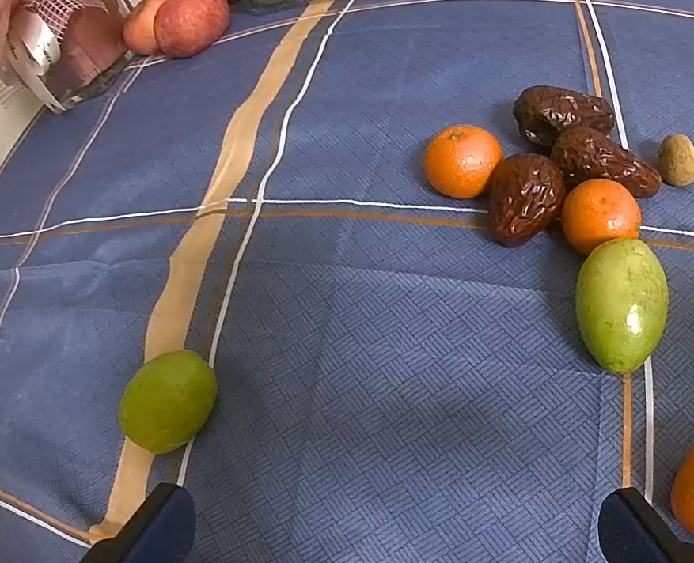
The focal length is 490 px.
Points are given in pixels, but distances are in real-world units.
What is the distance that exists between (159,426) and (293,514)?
2.76 inches

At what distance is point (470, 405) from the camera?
183 mm

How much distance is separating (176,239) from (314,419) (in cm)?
15.0

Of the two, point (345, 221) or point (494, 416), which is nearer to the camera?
point (494, 416)

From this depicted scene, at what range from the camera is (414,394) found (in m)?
0.192

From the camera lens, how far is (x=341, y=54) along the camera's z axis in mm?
335

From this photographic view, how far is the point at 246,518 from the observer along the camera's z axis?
18.6 cm

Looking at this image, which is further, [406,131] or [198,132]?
[198,132]

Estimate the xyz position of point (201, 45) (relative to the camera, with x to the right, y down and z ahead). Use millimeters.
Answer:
(-143, -230, 415)

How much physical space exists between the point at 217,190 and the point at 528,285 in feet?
0.640

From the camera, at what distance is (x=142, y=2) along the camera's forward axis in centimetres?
43.2

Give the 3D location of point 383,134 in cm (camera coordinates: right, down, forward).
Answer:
(2.0, -8.7, 27.5)

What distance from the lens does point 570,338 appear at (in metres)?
0.183

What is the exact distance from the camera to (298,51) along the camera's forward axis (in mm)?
358

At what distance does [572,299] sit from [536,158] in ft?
0.213

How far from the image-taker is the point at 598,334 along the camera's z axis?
15.8 cm

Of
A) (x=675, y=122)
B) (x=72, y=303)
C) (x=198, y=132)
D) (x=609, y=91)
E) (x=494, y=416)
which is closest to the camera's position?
(x=494, y=416)

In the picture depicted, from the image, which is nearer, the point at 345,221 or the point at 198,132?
the point at 345,221

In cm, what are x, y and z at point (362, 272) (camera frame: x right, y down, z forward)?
(0.7, -0.4, 23.0)

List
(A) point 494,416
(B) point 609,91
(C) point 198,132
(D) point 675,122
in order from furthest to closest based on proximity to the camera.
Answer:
(C) point 198,132 > (B) point 609,91 > (D) point 675,122 > (A) point 494,416

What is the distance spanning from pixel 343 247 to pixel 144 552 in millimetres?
182

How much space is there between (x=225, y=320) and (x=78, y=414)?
109mm

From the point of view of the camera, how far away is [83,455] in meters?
0.228
